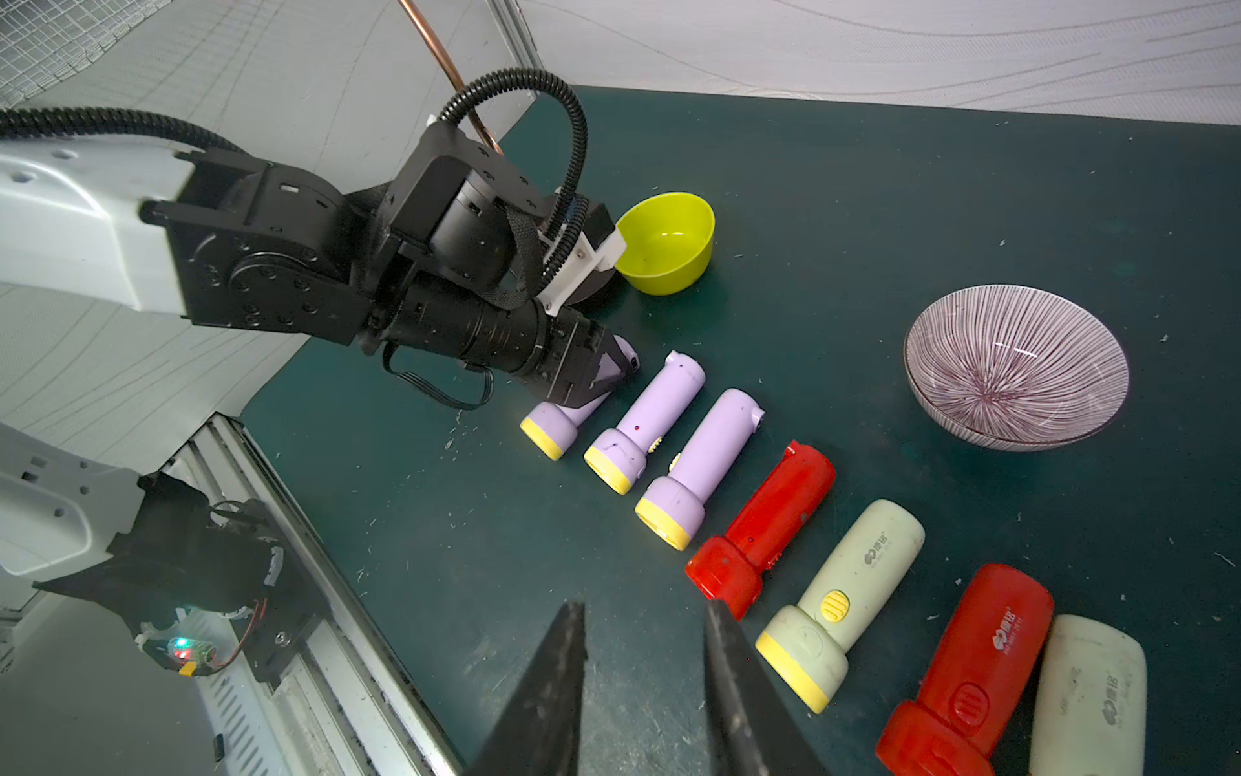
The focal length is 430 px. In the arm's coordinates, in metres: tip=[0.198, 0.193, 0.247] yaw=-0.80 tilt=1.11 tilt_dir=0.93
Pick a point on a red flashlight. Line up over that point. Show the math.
Red flashlight: pixel (726, 570)
Spot straight below the gripper: (746, 683)
Gap right in the picture ≈ -0.002 m
Gap up in the picture ≈ 0.056 m
Picture right, in the arm's axes = (cos(yaw), sin(yaw)) = (cos(-0.80), sin(-0.80)) = (0.697, -0.717)
Picture up, in the arm's axes = (-sin(yaw), cos(yaw)) = (0.717, 0.697)
Move = gap right × picture right + gap up × picture up = -0.002 × (0.697, -0.717) + 0.056 × (0.717, 0.697) = (0.039, 0.040) m
Goal = tip + move = (0.198, 0.193) + (0.039, 0.040) = (0.237, 0.233) m
Distance to move = √(0.039² + 0.040²) = 0.056 m
Lined up before moving (within 0.02 m)? 0.056 ≥ 0.02, so no
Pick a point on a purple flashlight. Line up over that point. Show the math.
Purple flashlight: pixel (669, 507)
Spot straight below the gripper: (746, 683)
Gap right in the picture ≈ -0.036 m
Gap up in the picture ≈ 0.096 m
Picture right, in the arm's axes = (cos(yaw), sin(yaw)) = (cos(-0.80), sin(-0.80)) = (0.697, -0.717)
Picture up, in the arm's axes = (-sin(yaw), cos(yaw)) = (0.717, 0.697)
Move = gap right × picture right + gap up × picture up = -0.036 × (0.697, -0.717) + 0.096 × (0.717, 0.697) = (0.044, 0.093) m
Goal = tip + move = (0.198, 0.193) + (0.044, 0.093) = (0.242, 0.286) m
Distance to move = √(0.044² + 0.093²) = 0.103 m
Lined up before moving (within 0.02 m)? 0.103 ≥ 0.02, so no
